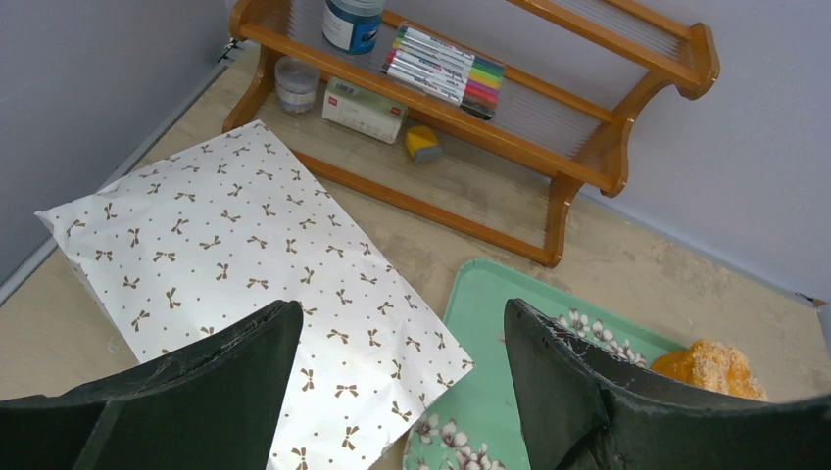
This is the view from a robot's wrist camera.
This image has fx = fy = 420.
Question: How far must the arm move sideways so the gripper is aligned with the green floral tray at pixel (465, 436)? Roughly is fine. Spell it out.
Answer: right six centimetres

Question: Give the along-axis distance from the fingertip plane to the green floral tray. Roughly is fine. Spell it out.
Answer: seven centimetres

